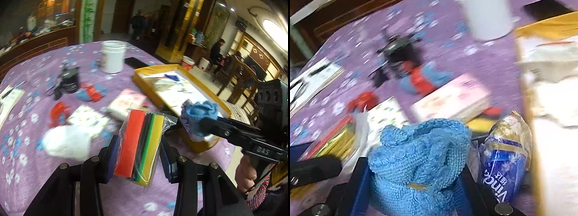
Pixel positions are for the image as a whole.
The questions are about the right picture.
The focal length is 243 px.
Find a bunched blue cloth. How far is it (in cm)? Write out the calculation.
Pixel: (422, 169)
Edges: (371, 171), (462, 171)
Apparent size = 462 - 371 = 91 px
Real size ≈ 4.1 cm
Depth = focal length · real size / apparent size = 243 · 4.1 / 91 = 10.9 cm
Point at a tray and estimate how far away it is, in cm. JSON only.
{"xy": [537, 129], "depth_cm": 21.9}
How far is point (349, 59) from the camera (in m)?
0.621
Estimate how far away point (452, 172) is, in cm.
10.3
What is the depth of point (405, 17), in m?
0.665
